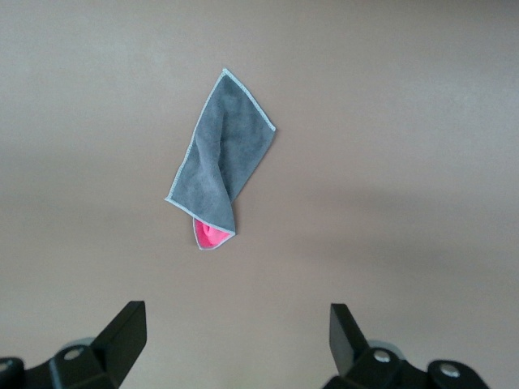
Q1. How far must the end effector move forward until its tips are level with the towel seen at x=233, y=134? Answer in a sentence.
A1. The fingertips would draw even with the towel after a forward move of 35.7 centimetres.

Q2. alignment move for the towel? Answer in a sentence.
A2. Aiming the tool tip at the towel without moving forward requires 3.1 centimetres to the left and 11.8 centimetres up.

